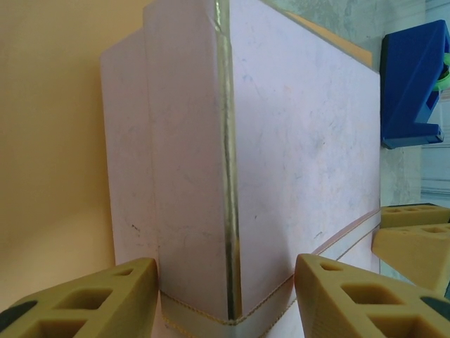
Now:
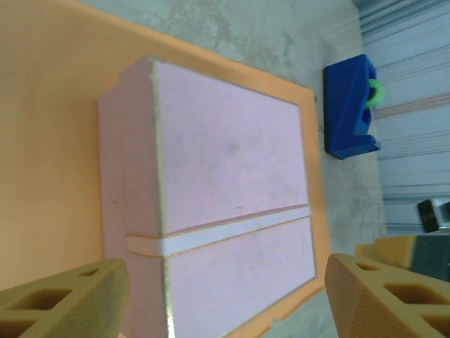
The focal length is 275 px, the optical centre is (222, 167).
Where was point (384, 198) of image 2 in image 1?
[422, 192]
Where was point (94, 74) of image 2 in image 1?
[105, 17]
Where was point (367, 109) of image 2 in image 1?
[435, 91]
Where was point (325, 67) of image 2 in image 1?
[385, 36]
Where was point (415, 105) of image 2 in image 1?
out of view
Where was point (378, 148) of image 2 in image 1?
[441, 140]
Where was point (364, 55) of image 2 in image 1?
[443, 22]
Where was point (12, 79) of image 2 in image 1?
out of view
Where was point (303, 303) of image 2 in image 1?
hidden
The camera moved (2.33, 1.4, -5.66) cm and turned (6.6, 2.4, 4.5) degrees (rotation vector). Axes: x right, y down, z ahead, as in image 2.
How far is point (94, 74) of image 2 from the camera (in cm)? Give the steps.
Match in image 1: (105, 17)
Lens distortion: small
Corrected for the turn = (105, 17) rotated by (-6.6, -2.4, -4.5) degrees = (88, 63)
Disparity in y = 63 - 74 = -11 px
Pixels from centre = 63 - 167 = -104 px
Depth = (focal length · move down - pixels from centre · move ahead) / disparity = (275 · 1.4 - (-104) · (-5.66)) / (-11) = (385 - 588.64) / (-11) = -203.64 / (-11) = 18.5 cm
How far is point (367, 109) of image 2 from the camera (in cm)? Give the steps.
Match in image 1: (435, 91)
Lens distortion: small
Corrected for the turn = (435, 91) rotated by (-6.6, -2.4, -4.5) degrees = (407, 111)
Disparity in x = 407 - 367 = 40 px
Pixels from centre = 407 - 222 = 185 px
Depth = (focal length · move right - pixels from centre · move ahead) / disparity = (275 · 2.33 - 185 · (-5.66)) / 40 = (640.75 - (-1047.1)) / 40 = 1687.85 / 40 = 42.2 cm
